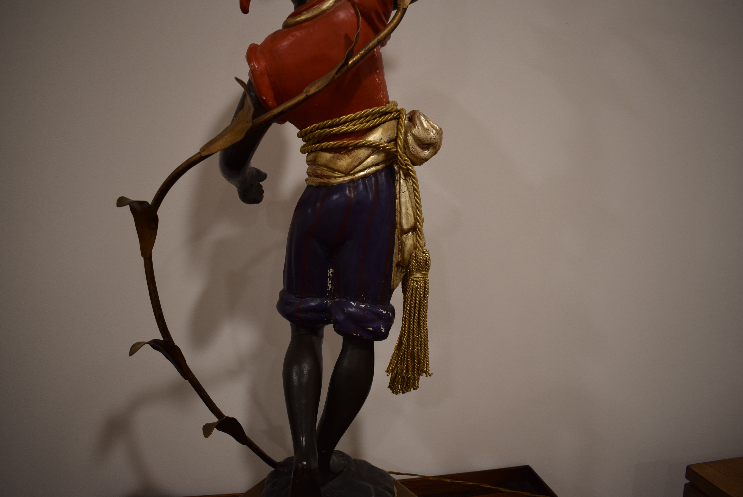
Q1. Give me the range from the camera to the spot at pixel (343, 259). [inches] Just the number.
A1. 22.6

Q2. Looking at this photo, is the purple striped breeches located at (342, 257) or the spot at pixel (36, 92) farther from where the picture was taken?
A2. spot at pixel (36, 92)

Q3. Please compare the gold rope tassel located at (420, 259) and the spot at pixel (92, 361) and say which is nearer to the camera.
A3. gold rope tassel located at (420, 259)

